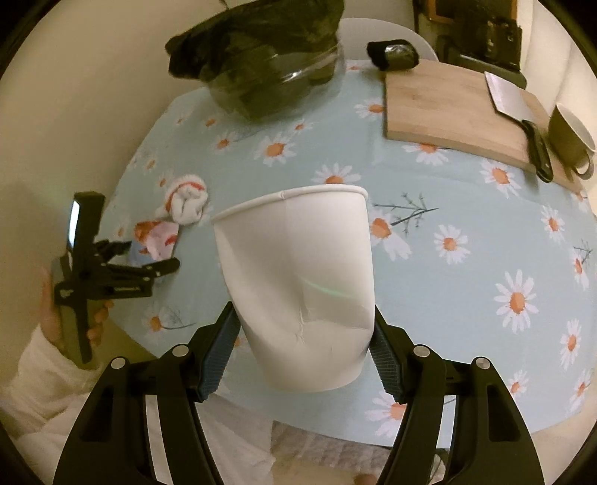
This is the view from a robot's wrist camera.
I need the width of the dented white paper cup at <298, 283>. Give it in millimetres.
60 millimetres.
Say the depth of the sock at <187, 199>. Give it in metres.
0.26 metres.
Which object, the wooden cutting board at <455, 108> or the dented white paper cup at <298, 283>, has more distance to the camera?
The wooden cutting board.
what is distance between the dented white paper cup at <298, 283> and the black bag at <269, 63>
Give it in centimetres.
26 centimetres.
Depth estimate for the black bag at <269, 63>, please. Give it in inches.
8 inches.
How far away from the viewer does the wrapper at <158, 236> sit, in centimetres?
27 centimetres.
